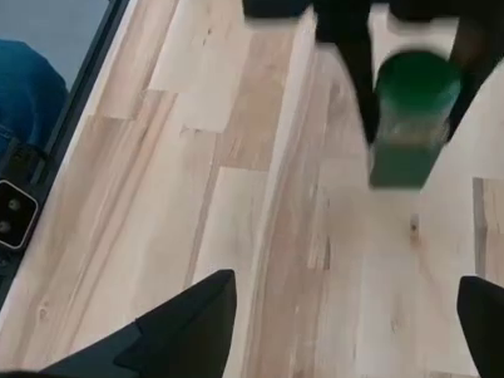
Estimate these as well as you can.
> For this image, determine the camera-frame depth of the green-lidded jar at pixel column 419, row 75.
Roughly 0.219 meters.
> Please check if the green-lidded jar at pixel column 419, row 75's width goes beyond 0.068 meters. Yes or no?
No.
